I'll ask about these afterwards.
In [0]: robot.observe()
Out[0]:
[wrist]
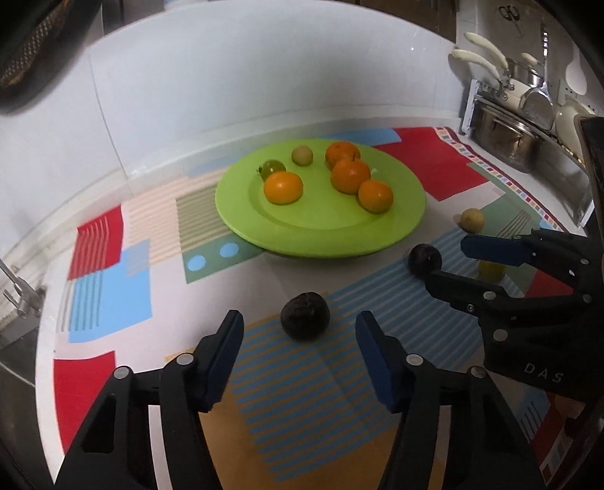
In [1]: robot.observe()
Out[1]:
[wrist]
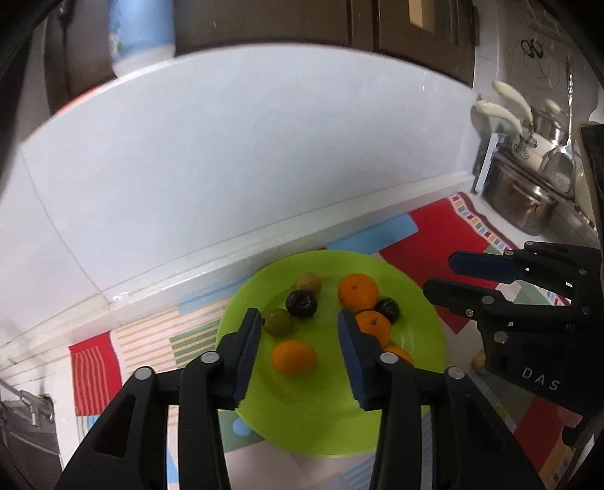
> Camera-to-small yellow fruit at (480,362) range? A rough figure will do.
Its depth is about 0.16 meters.
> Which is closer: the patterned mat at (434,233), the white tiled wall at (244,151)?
I'd say the white tiled wall.
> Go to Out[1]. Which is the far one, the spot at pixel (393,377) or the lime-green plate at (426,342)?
Farther: the lime-green plate at (426,342)
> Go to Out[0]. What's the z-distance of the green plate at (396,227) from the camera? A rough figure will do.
It's about 0.18 meters away.
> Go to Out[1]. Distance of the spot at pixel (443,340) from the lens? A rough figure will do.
I'd say 0.18 meters.
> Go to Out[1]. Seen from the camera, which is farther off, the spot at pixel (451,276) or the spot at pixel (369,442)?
That would be the spot at pixel (451,276).
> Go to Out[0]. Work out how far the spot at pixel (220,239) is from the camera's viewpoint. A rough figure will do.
Estimated at 0.20 meters.
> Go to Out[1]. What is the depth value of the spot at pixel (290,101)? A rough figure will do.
Somewhere near 0.17 meters.
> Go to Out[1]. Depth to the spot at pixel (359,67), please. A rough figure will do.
Approximately 0.17 meters.
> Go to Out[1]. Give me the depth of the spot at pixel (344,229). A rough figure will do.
Depth: 0.29 meters.
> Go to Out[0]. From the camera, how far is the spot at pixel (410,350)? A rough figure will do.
Roughly 0.13 meters.
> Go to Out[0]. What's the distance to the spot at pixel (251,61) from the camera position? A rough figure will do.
Looks like 0.21 meters.
